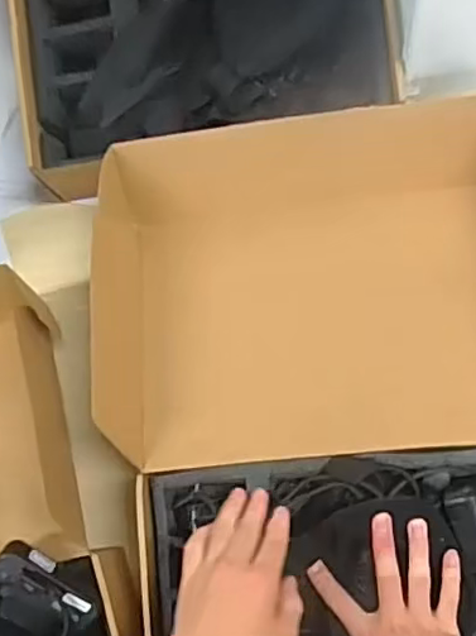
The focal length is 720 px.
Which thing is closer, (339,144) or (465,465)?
(465,465)

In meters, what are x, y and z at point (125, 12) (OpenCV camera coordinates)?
(-0.110, -0.294, 0.776)

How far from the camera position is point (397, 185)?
726mm

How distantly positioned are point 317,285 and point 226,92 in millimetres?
200

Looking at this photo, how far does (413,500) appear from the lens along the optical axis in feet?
2.016

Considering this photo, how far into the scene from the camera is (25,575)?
62.4 centimetres

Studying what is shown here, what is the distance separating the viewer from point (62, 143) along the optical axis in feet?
2.540

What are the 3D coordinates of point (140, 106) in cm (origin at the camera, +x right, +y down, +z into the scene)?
(-9.1, -19.5, 73.2)

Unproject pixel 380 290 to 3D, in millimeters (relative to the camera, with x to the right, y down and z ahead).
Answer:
(143, -25, 730)

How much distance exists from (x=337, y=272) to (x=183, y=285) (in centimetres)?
15.5

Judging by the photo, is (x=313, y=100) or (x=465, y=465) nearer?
(x=465, y=465)

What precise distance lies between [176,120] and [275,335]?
0.750 feet

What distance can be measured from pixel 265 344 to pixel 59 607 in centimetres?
32.0

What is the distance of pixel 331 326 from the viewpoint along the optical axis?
73.4 cm

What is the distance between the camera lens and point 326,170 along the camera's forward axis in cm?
73.5

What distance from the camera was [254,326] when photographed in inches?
28.91

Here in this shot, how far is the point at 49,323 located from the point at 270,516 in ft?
1.015

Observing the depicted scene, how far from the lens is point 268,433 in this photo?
70.3 centimetres

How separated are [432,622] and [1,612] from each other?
1.253 ft

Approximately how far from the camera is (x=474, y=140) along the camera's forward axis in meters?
0.692
